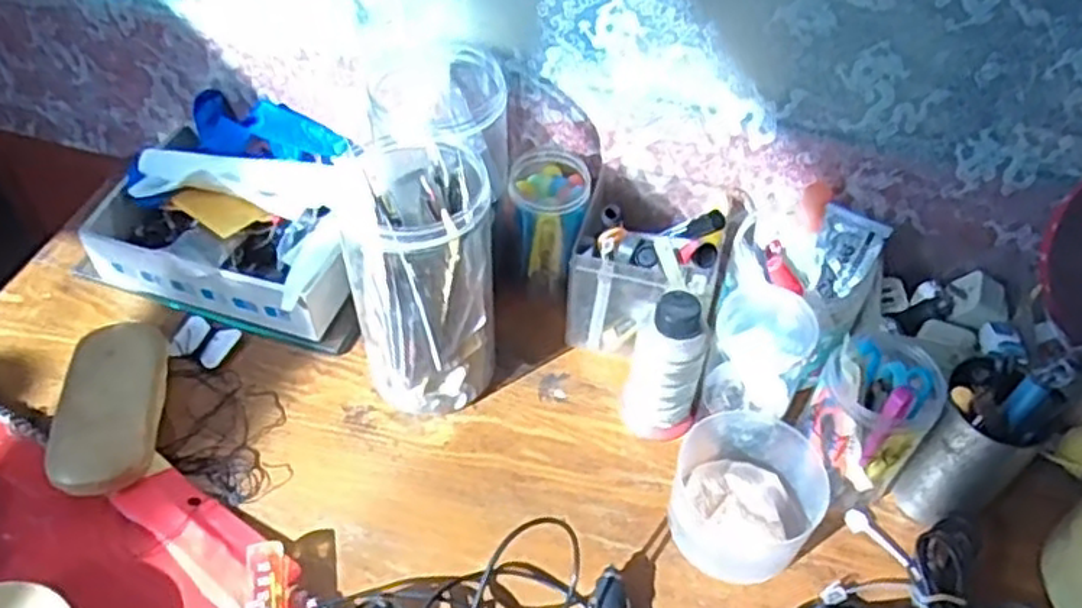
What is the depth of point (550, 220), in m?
0.658
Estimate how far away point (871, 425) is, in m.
0.542
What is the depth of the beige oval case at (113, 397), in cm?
62.3
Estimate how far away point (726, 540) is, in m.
0.549
